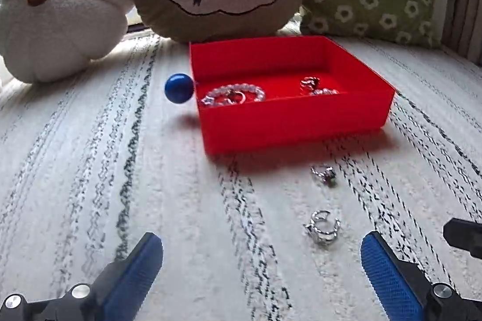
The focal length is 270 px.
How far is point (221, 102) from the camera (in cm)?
30.9
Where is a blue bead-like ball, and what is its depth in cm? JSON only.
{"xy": [179, 86], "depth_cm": 27.0}
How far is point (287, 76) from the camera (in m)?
0.370
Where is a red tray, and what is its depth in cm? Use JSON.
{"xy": [275, 64], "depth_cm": 37.5}
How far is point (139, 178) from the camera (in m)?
0.228
